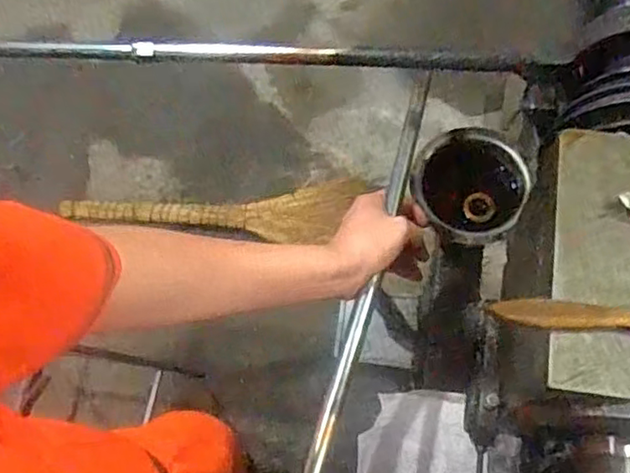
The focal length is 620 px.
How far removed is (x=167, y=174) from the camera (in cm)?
169.3

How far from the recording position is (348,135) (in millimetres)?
1652

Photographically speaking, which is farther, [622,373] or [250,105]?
[250,105]

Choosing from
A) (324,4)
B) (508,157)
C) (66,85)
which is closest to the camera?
(508,157)

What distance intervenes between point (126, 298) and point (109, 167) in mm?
1316

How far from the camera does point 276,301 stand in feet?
1.609

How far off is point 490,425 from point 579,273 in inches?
7.41

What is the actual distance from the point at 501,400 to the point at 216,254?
0.249 metres

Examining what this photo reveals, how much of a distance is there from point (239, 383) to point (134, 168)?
0.662m

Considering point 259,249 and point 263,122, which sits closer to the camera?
point 259,249

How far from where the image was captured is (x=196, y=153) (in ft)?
5.507

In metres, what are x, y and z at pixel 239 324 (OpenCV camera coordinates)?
(-0.164, 0.192, 1.371)

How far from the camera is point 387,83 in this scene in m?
1.614

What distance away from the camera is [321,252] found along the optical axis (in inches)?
19.79

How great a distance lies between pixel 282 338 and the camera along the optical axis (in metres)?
1.382

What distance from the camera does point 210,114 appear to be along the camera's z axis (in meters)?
1.644

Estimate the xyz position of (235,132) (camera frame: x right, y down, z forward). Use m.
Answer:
(-0.201, -0.265, 1.652)

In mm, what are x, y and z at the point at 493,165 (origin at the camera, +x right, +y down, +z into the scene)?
(197, -78, 678)

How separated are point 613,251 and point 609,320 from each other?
4.8 centimetres

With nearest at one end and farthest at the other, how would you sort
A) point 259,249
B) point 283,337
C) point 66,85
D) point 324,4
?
point 259,249, point 283,337, point 66,85, point 324,4

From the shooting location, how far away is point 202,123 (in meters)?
1.659

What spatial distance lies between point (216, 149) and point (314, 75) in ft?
1.052

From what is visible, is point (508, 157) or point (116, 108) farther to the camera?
point (116, 108)
